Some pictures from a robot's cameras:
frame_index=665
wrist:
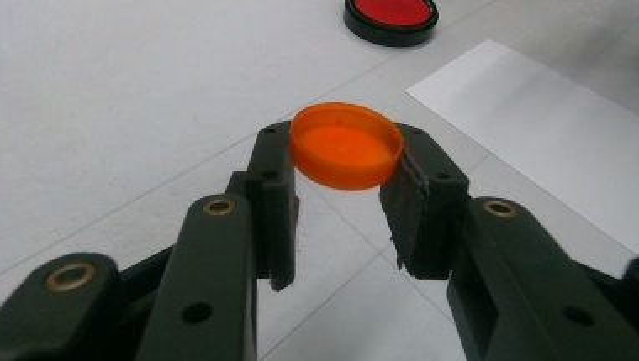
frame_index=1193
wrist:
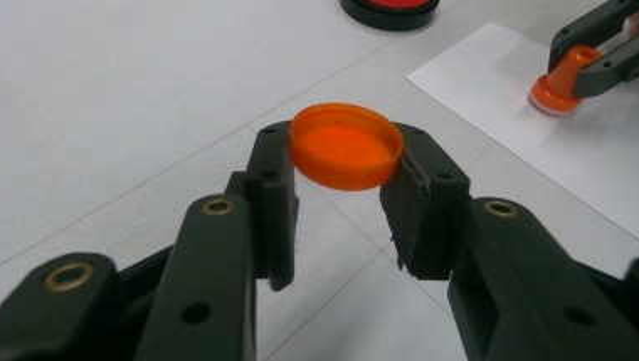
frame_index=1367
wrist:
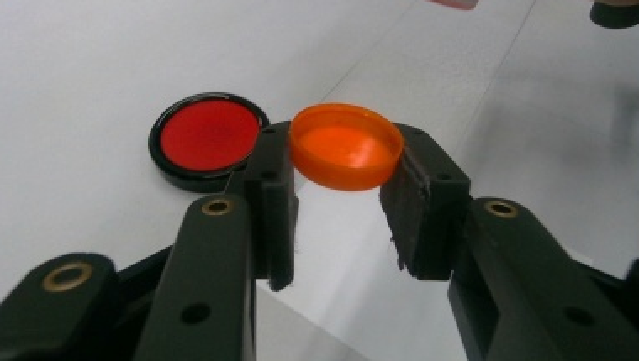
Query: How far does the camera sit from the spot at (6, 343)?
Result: approx. 1.6 inches
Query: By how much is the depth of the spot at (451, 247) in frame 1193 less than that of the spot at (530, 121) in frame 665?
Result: 5.5 inches
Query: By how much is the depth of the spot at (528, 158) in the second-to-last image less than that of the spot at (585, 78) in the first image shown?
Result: 2.7 inches
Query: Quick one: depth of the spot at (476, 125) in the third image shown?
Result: approx. 9.6 inches
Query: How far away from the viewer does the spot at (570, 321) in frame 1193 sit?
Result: approx. 2.0 inches
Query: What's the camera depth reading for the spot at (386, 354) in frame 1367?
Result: approx. 6.1 inches
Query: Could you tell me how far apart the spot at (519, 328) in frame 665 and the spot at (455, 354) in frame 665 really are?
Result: approx. 3.9 inches
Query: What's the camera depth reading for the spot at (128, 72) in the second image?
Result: approx. 7.9 inches
